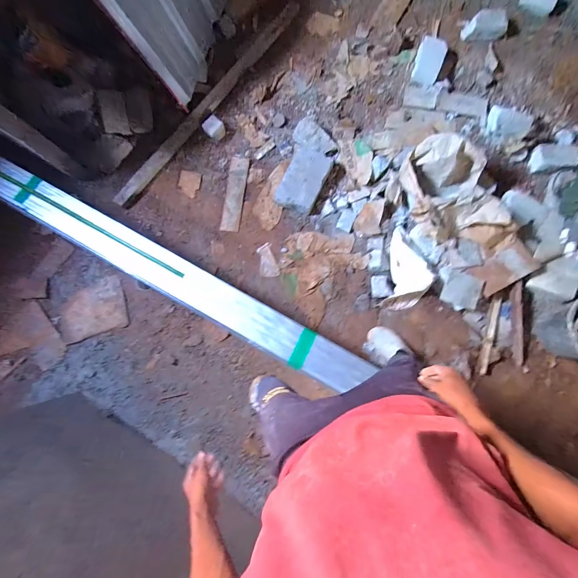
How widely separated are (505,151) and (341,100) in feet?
2.840

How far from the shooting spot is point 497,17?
1440 millimetres

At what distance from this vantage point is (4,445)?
2.774 feet

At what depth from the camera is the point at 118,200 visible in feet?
4.684

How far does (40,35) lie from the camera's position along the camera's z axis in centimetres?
119.6

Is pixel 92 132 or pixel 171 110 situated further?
pixel 171 110

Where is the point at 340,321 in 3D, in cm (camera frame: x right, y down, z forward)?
(25.0, 16.0, 138.1)

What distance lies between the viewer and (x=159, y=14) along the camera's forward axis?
1224mm

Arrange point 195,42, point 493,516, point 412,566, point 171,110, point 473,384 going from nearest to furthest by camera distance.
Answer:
point 412,566 → point 493,516 → point 473,384 → point 195,42 → point 171,110

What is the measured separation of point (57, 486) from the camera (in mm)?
957

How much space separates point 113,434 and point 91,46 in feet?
5.779

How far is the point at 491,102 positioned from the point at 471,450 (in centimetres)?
181.9

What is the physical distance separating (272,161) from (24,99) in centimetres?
106.5

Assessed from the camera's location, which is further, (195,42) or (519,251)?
(195,42)

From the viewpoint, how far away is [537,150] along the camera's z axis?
137.2 cm

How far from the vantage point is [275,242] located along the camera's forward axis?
4.772 feet

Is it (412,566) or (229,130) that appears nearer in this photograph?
(412,566)

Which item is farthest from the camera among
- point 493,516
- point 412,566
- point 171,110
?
point 171,110

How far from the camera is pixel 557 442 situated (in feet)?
4.202

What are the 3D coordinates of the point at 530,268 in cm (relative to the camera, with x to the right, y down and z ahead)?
(105.8, -9.2, 124.7)

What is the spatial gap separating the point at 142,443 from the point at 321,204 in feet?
4.523

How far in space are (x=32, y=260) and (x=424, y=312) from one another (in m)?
2.017

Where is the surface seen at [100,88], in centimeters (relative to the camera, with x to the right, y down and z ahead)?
(-95.2, -101.2, 143.7)
